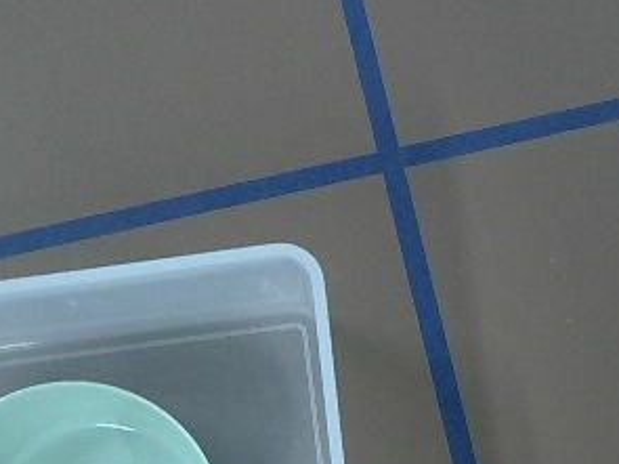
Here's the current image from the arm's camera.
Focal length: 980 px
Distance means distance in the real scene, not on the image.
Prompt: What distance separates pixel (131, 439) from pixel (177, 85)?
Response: 16 cm.

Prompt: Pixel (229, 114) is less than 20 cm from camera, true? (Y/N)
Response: N.

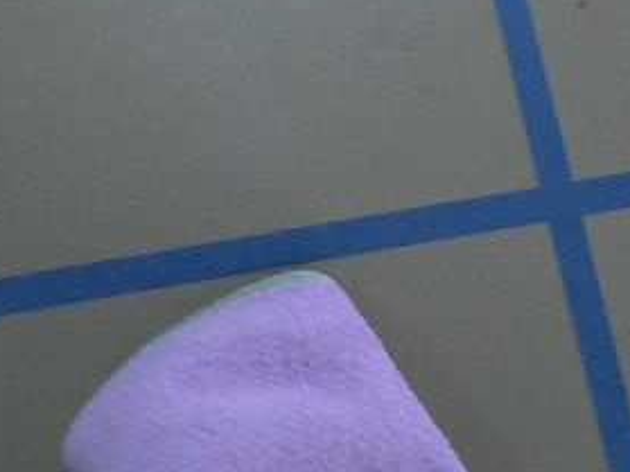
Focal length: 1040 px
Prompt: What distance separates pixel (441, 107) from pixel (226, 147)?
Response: 6 cm.

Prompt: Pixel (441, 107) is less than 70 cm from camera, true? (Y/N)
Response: Y.

